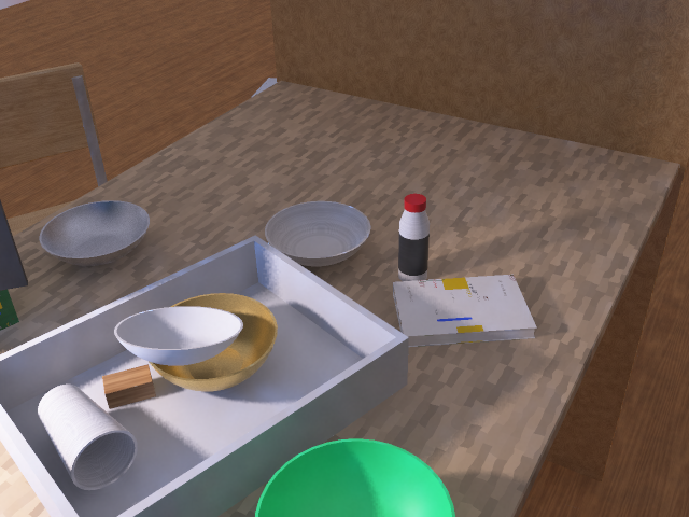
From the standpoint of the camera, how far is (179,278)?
96.1 cm

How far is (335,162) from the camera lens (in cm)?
137.2

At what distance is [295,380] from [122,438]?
8.38 inches

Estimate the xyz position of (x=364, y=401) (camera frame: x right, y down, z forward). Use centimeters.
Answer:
(2.3, 16.3, 84.2)

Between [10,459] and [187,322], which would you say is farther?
[187,322]

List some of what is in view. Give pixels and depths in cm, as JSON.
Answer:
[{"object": "bowl", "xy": [179, 334], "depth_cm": 90.8}, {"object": "book", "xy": [462, 310], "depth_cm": 97.6}, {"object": "bottle", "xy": [413, 239], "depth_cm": 101.3}]

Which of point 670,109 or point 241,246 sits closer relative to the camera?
point 241,246

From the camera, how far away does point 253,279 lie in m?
1.056

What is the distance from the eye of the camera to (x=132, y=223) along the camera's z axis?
117.5 cm

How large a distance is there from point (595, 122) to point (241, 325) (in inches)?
33.37

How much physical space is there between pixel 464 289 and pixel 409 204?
0.141m

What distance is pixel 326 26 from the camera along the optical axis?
5.163 ft

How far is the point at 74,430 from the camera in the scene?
29.62 inches

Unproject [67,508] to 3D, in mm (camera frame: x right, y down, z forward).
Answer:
(-252, 228, 669)

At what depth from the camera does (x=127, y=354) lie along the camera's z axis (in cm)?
94.4

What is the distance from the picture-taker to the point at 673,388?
209.0 centimetres

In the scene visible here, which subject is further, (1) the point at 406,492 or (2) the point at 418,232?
(2) the point at 418,232

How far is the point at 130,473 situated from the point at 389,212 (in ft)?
1.997
